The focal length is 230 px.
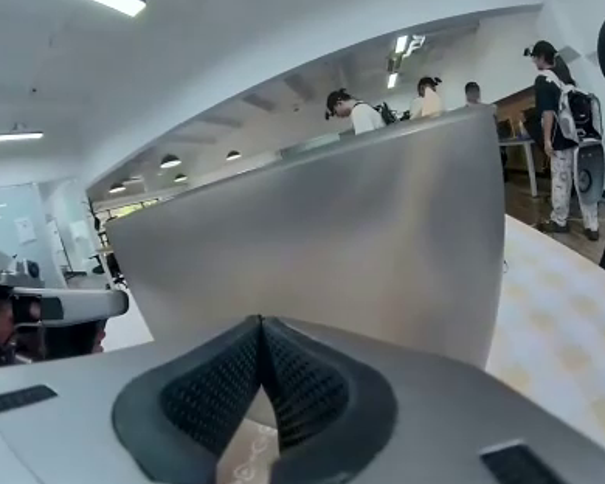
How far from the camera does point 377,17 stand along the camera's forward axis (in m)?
1.870

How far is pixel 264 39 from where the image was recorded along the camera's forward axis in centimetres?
220.4

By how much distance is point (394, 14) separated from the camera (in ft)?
5.944

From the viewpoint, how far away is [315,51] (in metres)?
2.171

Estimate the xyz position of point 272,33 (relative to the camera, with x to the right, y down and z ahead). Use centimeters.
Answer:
(-27.4, -252.2, 215.8)

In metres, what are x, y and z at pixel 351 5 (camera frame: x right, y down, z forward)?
(0.691, -2.602, 1.865)

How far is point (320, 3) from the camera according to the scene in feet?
6.297

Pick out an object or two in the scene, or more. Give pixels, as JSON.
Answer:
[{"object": "wall", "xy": [334, 235]}]

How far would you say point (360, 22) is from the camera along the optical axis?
76.03 inches

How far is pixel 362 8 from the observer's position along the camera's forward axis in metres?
1.857

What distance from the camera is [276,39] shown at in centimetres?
218.4
